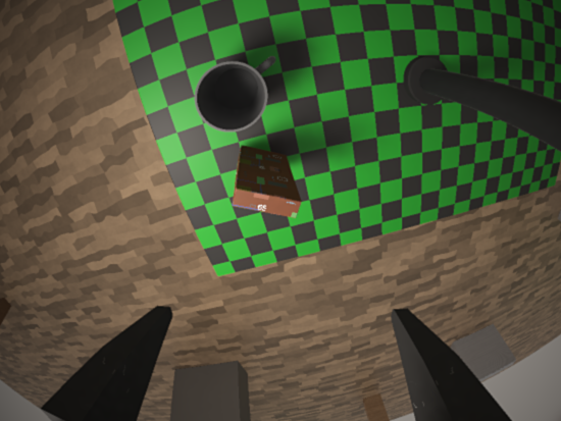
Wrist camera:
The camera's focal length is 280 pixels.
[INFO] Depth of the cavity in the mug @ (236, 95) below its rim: 11 cm
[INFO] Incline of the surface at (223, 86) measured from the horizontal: 0°
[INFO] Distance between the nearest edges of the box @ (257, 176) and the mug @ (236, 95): 5 cm
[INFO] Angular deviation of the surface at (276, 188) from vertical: 0°
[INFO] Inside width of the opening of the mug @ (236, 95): 8 cm
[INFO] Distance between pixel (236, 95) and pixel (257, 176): 16 cm
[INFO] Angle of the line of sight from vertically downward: 30°
